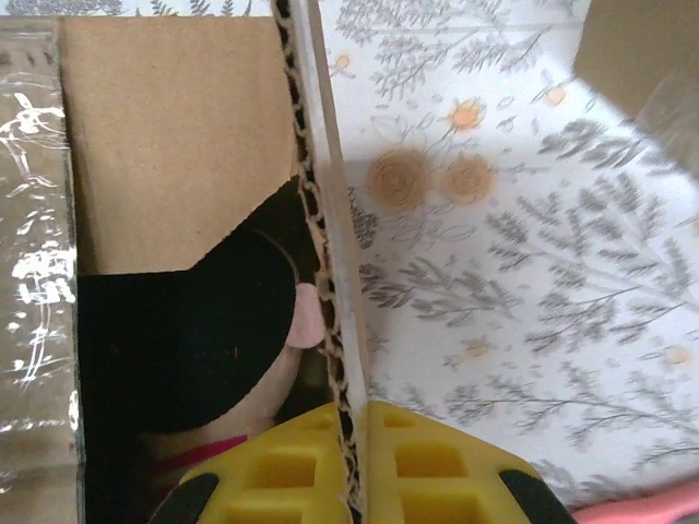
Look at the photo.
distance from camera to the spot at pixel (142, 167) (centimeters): 11.4
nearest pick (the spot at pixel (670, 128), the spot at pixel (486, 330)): spot at pixel (670, 128)
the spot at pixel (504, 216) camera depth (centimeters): 24.3
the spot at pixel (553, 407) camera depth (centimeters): 23.2
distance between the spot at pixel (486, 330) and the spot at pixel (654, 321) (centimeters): 8.3
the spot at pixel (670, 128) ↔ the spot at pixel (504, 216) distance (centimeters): 8.5
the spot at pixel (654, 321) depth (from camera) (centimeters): 21.6
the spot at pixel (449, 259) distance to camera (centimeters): 25.3
